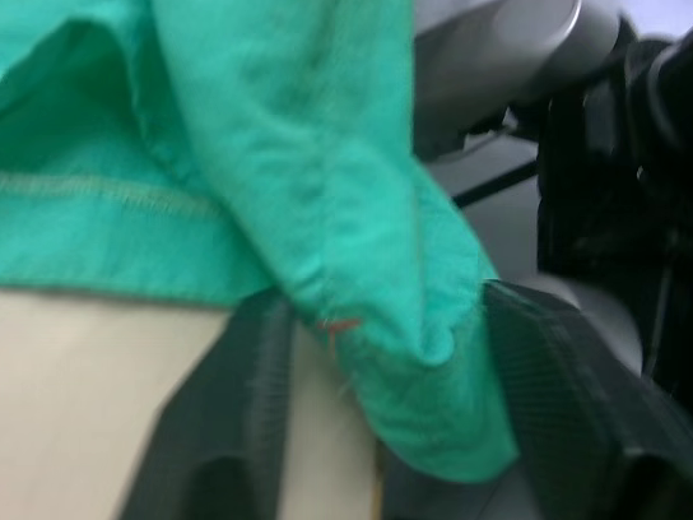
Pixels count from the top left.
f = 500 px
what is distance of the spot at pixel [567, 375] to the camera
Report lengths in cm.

6.8 cm.

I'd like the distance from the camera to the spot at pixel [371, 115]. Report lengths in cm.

9.3 cm.

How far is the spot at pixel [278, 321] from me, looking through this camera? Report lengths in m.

0.079 m.

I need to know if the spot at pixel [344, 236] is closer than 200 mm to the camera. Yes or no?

Yes.

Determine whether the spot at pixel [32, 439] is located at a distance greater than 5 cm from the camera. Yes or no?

Yes.

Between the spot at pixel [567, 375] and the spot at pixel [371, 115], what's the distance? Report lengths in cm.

5.5 cm.

